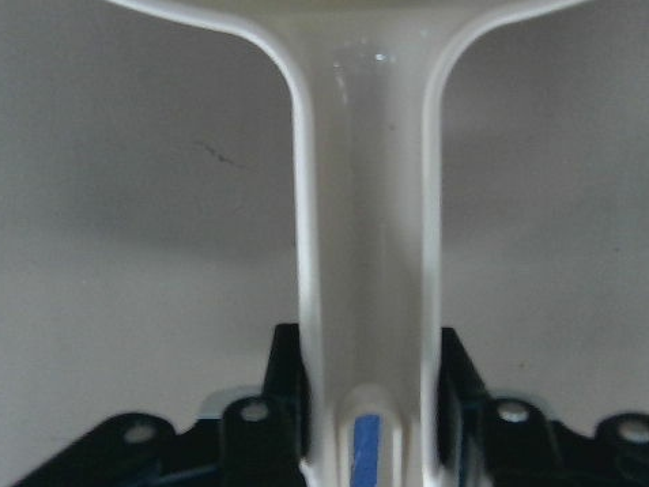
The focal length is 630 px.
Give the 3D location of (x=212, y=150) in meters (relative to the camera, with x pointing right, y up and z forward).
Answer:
(-0.034, 0.028, 0.190)

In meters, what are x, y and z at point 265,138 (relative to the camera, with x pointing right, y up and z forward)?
(-0.018, 0.032, 0.190)

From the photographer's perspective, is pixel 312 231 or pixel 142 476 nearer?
pixel 142 476

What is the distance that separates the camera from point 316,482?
141 millimetres

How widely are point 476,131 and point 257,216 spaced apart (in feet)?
0.239

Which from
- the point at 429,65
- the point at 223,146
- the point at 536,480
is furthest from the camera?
the point at 223,146

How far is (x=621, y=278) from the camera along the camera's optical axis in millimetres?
205

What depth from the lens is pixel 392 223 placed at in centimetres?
13.9

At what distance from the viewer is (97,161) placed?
7.45 inches

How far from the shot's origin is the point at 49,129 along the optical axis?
18.6 centimetres

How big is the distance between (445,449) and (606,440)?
38 mm

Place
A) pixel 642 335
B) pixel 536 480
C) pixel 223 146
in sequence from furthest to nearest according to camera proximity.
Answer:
pixel 642 335
pixel 223 146
pixel 536 480

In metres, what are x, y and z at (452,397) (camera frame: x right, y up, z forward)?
(0.025, -0.031, 0.127)

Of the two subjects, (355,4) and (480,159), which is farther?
(480,159)

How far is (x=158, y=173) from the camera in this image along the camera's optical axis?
0.191m

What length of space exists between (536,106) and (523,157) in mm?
16

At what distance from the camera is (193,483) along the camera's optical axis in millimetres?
101

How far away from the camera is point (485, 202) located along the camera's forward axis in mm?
199

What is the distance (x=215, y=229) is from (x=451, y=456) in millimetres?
102

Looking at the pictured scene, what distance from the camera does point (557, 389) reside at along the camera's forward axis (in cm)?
21.6

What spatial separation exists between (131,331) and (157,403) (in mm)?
27

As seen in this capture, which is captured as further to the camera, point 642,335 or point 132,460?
point 642,335

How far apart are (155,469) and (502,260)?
13.8 cm
